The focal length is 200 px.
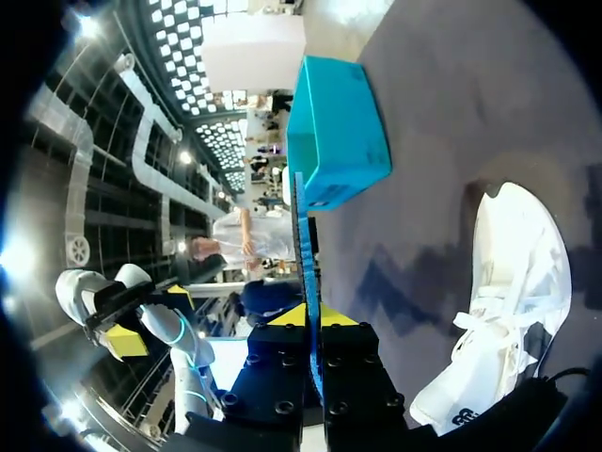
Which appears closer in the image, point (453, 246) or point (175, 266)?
point (453, 246)

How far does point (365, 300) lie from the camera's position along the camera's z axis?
0.47 m

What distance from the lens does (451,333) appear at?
0.20 m

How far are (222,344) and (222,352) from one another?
10.3 centimetres

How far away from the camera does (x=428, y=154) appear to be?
9.27 inches

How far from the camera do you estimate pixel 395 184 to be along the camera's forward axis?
12.78 inches

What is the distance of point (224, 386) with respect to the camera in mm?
1501

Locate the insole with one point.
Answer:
[302, 236]

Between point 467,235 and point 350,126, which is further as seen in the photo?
point 350,126

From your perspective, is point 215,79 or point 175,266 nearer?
point 215,79

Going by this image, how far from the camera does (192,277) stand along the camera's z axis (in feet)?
21.31

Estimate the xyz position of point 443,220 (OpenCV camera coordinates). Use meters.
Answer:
(0.174, -0.014, 0.225)

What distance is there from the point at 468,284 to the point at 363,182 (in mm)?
273

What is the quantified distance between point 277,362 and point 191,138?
8830 mm

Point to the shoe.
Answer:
[513, 282]

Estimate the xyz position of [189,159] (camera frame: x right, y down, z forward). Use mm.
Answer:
(-4964, -2861, 6371)

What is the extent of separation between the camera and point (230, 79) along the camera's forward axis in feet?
13.15

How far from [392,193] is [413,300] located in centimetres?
19.4

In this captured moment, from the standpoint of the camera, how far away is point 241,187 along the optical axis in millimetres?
7817
